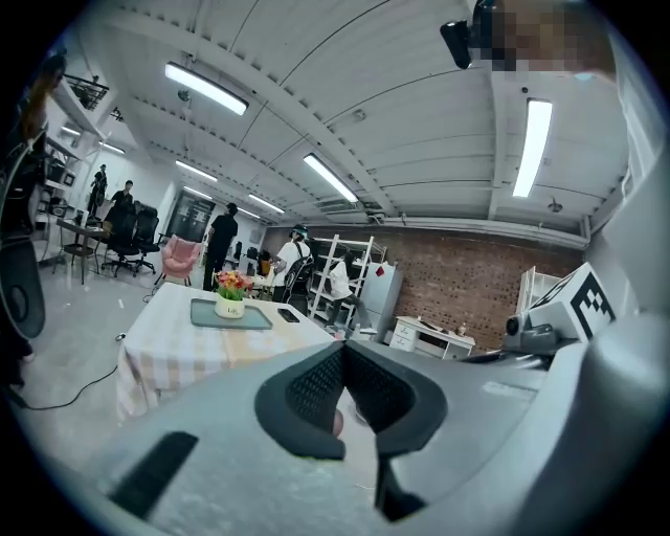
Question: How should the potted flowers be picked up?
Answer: Grip the pot gently around its sides and keep it upright, without squeezing the blooms.

Question: Which has the larger distance to the camera, point [337, 255] or the tray at pixel [251, 317]?
Answer: point [337, 255]

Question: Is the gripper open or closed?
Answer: It looks open.

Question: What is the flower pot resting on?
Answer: The flower pot is resting on a tray on the table.

Question: Between point [367, 220] and point [288, 126], what's closest to the camera?
Answer: point [288, 126]

Question: Taking depth into account, what's the distance between the tray at pixel [251, 317] and point [219, 338] in m?
Answer: about 0.25 m

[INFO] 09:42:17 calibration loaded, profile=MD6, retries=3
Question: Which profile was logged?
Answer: MD6

